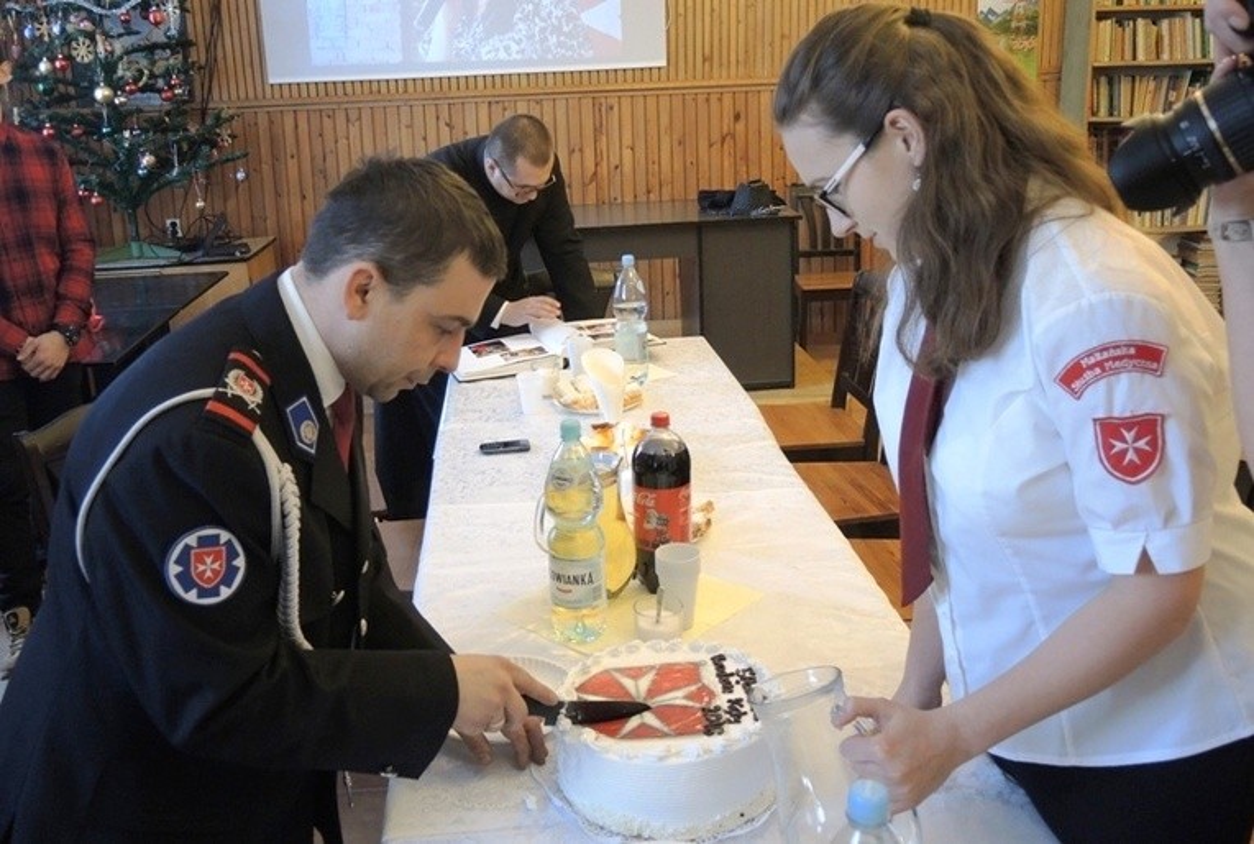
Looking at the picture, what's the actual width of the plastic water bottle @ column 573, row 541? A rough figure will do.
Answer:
0.1 m
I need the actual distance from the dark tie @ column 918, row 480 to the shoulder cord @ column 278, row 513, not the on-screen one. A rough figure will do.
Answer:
0.8 m
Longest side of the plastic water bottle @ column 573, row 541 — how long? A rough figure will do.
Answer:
0.3 m
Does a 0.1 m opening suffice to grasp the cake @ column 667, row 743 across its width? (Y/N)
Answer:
N
